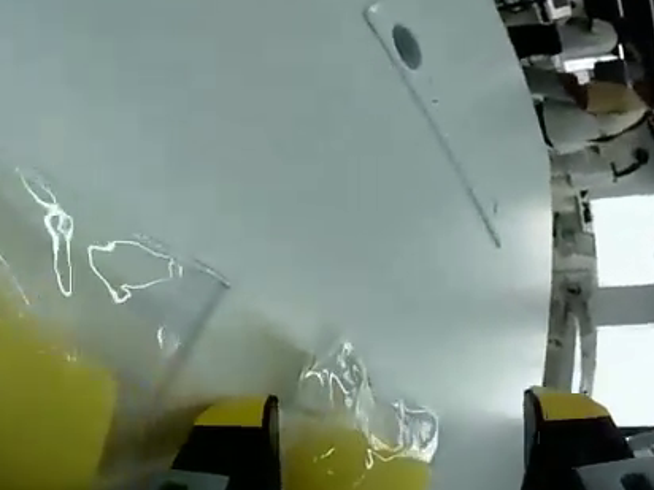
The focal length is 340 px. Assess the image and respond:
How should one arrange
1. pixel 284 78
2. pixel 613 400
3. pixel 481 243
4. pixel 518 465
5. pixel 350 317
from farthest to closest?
1. pixel 613 400
2. pixel 518 465
3. pixel 481 243
4. pixel 350 317
5. pixel 284 78

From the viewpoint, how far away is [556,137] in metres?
1.432

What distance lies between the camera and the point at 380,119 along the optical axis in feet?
0.647

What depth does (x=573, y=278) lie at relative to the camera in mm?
3880

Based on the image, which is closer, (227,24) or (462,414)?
(227,24)

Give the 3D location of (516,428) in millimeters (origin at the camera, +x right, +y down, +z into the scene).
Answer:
(283, 298, 412)

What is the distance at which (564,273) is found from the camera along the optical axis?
397.8cm

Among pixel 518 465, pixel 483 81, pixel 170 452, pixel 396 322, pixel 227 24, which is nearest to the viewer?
pixel 170 452

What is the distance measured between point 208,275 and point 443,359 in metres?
0.193

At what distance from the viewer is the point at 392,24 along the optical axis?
217 millimetres

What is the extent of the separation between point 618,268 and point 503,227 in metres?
5.092

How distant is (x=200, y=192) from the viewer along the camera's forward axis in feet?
0.377

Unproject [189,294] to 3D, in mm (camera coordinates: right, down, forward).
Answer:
(-48, 17, 110)

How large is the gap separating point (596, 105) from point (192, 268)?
1840 millimetres

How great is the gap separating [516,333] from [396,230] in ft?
1.079

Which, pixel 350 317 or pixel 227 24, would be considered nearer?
pixel 227 24

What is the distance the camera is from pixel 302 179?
0.492 feet

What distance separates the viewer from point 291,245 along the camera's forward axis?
14.4cm

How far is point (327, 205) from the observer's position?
0.529ft

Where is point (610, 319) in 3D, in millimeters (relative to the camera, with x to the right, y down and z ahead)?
(3838, 1090, 3345)

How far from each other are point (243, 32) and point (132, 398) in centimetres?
14.8

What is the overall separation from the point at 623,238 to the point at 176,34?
18.786ft

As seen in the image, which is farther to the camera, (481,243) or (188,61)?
(481,243)
